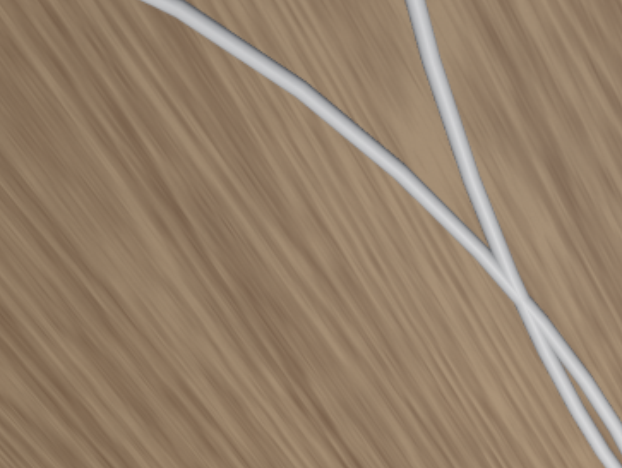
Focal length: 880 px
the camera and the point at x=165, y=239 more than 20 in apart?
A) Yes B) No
B
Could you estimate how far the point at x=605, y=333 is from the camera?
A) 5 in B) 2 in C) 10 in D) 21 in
C
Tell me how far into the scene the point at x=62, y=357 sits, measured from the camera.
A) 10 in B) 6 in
A
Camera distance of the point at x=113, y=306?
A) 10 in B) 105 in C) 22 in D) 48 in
A
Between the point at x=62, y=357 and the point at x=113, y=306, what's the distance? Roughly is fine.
1 in.
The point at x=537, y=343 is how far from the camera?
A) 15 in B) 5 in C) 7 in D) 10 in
D
